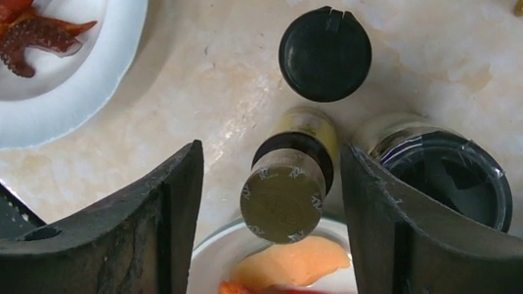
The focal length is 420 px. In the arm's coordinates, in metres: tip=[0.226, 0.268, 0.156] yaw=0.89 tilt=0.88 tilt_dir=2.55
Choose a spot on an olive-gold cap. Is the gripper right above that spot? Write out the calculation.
Olive-gold cap: at (283, 195)
Going straight down, the gripper lands at: (272, 150)
Gap right in the picture ≈ 0.005 m
Gap up in the picture ≈ -0.014 m
Picture right, in the arm's axes = (cos(yaw), sin(yaw)) = (cos(0.89), sin(0.89)) = (0.629, 0.777)
Picture up, in the arm's axes = (-sin(yaw), cos(yaw)) = (-0.777, 0.629)
Move = gap right × picture right + gap up × picture up = 0.005 × (0.629, 0.777) + (-0.014) × (-0.777, 0.629) = (0.014, -0.005) m
Goal = tip + move = (0.226, 0.268) + (0.014, -0.005) = (0.240, 0.263) m
Distance to move = √(0.014² + (-0.005)²) = 0.015 m
Lined up (within 0.02 m)? 0.015 < 0.02, so yes
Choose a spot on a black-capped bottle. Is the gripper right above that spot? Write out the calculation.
Black-capped bottle: at (325, 53)
Going straight down, the gripper lands at: (272, 150)
Gap right in the picture ≈ 0.018 m
Gap up in the picture ≈ 0.038 m
Picture right, in the arm's axes = (cos(yaw), sin(yaw)) = (cos(0.89), sin(0.89)) = (0.629, 0.777)
Picture up, in the arm's axes = (-sin(yaw), cos(yaw)) = (-0.777, 0.629)
Move = gap right × picture right + gap up × picture up = 0.018 × (0.629, 0.777) + 0.038 × (-0.777, 0.629) = (-0.018, 0.038) m
Goal = tip + move = (0.226, 0.268) + (-0.018, 0.038) = (0.208, 0.306) m
Distance to move = √((-0.018)² + 0.038²) = 0.042 m
Lined up (within 0.02 m)? 0.042 ≥ 0.02, so no
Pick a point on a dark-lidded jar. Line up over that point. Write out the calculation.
Dark-lidded jar: at (445, 173)
Going straight down, the gripper lands at: (272, 150)
Gap right in the picture ≈ 0.068 m
Gap up in the picture ≈ -0.012 m
Picture right, in the arm's axes = (cos(yaw), sin(yaw)) = (cos(0.89), sin(0.89)) = (0.629, 0.777)
Picture up, in the arm's axes = (-sin(yaw), cos(yaw)) = (-0.777, 0.629)
Move = gap right × picture right + gap up × picture up = 0.068 × (0.629, 0.777) + (-0.012) × (-0.777, 0.629) = (0.052, 0.045) m
Goal = tip + move = (0.226, 0.268) + (0.052, 0.045) = (0.278, 0.313) m
Distance to move = √(0.052² + 0.045²) = 0.069 m
Lined up to begin with (within 0.02 m)? 0.069 ≥ 0.02, so no
